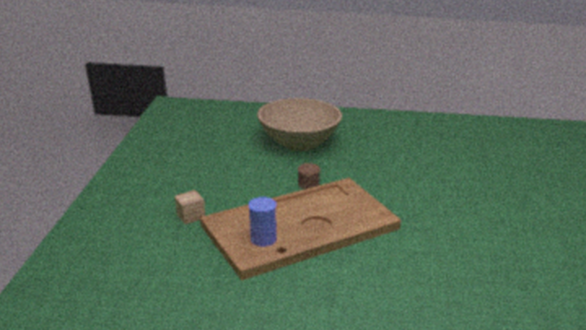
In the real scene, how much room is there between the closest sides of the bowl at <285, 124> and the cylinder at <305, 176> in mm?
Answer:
50 millimeters.
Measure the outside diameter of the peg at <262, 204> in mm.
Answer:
28 millimeters.
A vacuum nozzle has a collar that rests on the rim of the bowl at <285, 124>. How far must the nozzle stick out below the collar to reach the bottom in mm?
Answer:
41 millimeters.
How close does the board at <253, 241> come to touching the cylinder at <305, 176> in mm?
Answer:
13 millimeters.
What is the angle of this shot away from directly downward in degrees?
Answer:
62 degrees.
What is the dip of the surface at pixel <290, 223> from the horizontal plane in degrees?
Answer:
0 degrees.
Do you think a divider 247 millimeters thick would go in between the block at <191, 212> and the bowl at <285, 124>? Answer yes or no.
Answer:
No.
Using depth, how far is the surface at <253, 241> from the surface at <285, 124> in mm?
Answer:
298 millimeters.
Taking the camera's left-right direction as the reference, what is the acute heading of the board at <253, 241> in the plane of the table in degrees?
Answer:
28 degrees.
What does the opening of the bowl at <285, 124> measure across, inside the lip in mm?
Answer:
109 millimeters.
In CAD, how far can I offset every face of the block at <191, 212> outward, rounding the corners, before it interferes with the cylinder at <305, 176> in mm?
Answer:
130 millimeters.
